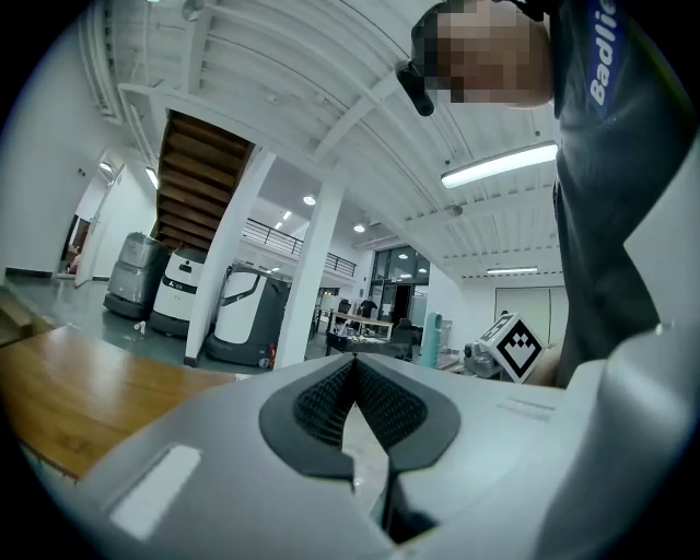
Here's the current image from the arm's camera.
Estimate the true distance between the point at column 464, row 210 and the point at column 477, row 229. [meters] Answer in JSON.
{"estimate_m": 0.77}
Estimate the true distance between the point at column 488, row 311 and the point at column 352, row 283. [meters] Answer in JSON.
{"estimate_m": 5.19}
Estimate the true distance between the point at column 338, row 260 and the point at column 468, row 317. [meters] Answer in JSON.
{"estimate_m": 5.45}
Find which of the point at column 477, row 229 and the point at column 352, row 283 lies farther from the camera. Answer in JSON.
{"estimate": "point at column 352, row 283"}
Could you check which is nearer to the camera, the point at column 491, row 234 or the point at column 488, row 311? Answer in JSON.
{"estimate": "point at column 491, row 234"}
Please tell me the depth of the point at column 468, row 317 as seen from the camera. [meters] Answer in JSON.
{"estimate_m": 4.52}
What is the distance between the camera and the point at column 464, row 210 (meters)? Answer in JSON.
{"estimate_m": 1.97}
